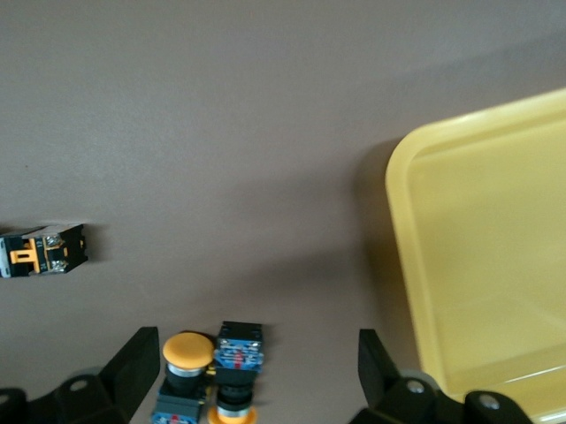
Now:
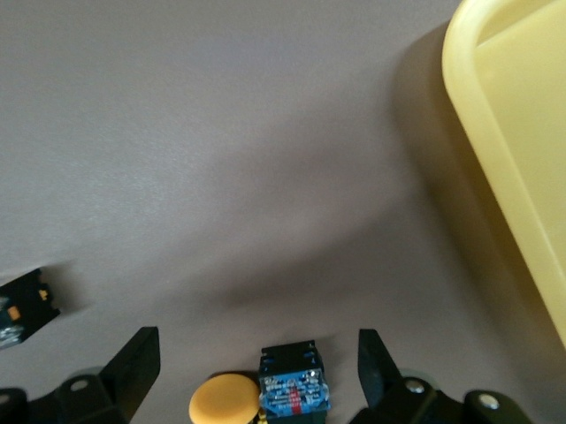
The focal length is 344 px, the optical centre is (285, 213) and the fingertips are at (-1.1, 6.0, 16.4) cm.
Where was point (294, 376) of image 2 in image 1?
[242, 343]
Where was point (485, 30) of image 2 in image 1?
[421, 151]
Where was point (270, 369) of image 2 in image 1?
[226, 334]
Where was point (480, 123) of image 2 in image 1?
[403, 215]
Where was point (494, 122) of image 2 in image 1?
[412, 217]
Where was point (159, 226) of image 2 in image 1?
[176, 217]
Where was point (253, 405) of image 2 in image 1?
[209, 356]
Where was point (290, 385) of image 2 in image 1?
[237, 348]
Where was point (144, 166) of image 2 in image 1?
[178, 174]
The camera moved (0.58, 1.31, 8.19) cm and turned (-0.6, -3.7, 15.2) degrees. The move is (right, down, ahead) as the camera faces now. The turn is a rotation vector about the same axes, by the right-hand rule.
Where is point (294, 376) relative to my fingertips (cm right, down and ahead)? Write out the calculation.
Match in image 1: (242, 343)
Lens distortion: small
Corrected for the turn = (242, 343) rotated by (0.6, 3.7, -15.2) degrees = (299, 342)
Disparity in y = 342 - 376 = -34 px
Pixels from centre = 342 - 213 = 129 px
Depth = (focal length * move down - pixels from centre * move ahead) / disparity = (344 * 1.31 - 129 * 8.19) / (-34) = (450.64 - 1056.51) / (-34) = -605.87 / (-34) = 17.8 cm
Right of the camera = (x - centre x) * depth / focal length = (294 - 285) * 17.8 / 344 = 0.5 cm
Down from the camera = (y - centre y) * depth / focal length = (376 - 213) * 17.8 / 344 = 8.4 cm
Offset = (right, down, depth) - fingertips = (0.5, 8.4, 17.8) - (-1.1, 6.0, 16.4) = (1.6, 2.4, 1.4) cm
Between the fingers? no
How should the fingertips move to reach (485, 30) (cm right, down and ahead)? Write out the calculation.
Match in image 1: (421, 151)
Lens distortion: small
Corrected for the turn = (421, 151) rotated by (0.6, 3.7, -15.2) degrees = (425, 108)
Disparity in y = 108 - 30 = 78 px
Pixels from centre = 108 - 213 = -105 px
Depth = (focal length * move down - pixels from centre * move ahead) / disparity = (344 * 1.31 - (-105) * 8.19) / 78 = (450.64 - (-859.95)) / 78 = 1310.59 / 78 = 16.8 cm
Right of the camera ≈ 10.0 cm
Down from the camera ≈ -9.1 cm
Offset = (right, down, depth) - fingertips = (10.0, -9.1, 16.8) - (-1.1, 6.0, 16.4) = (11.1, -15.1, 0.4) cm
Between the fingers? no
